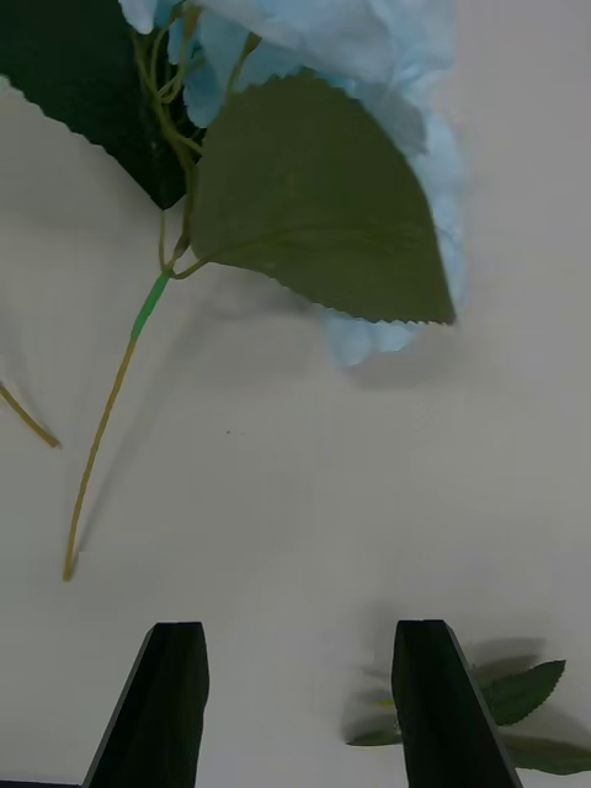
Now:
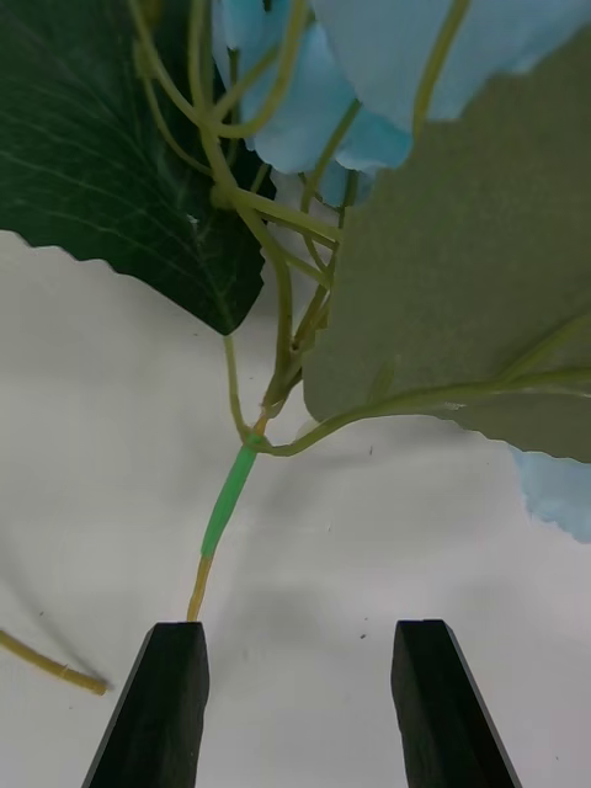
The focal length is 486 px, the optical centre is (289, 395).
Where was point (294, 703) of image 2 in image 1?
[175, 476]
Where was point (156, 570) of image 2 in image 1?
[102, 367]
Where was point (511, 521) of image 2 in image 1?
[322, 371]
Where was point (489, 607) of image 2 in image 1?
[304, 428]
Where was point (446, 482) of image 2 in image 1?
[285, 338]
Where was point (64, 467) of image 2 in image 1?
[58, 289]
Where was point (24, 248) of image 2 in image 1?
[59, 150]
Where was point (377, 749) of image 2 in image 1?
[224, 518]
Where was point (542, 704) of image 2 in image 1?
[331, 503]
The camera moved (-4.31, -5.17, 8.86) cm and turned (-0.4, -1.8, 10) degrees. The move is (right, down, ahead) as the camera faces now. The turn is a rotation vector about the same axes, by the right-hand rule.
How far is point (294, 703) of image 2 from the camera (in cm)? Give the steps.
Match in image 1: (175, 476)
Lens distortion: small
Corrected for the turn = (175, 476) rotated by (0.4, 1.8, -10) degrees = (206, 489)
Shift in y = 489 − 703 = -214 px
Pixels from centre = 489 − 395 = 94 px
Depth = (focal length × move down − pixels from centre × move ahead) / shift = (486 × (-5.17) − 94 × 8.86) / (-214) = (-2512.62 − 832.84) / (-214) = -3345.46 / (-214) = 15.6 cm
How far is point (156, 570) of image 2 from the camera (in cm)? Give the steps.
Match in image 1: (102, 367)
Lens distortion: small
Corrected for the turn = (102, 367) rotated by (0.4, 1.8, -10) degrees = (117, 395)
Shift in y = 395 − 570 = -175 px
Pixels from centre = 395 − 395 = 0 px
Depth = (focal length × move down − pixels from centre × move ahead) / shift = (486 × (-5.17) − 0 × 8.86) / (-175) = (-2512.62 − 0) / (-175) = -2512.62 / (-175) = 14.4 cm
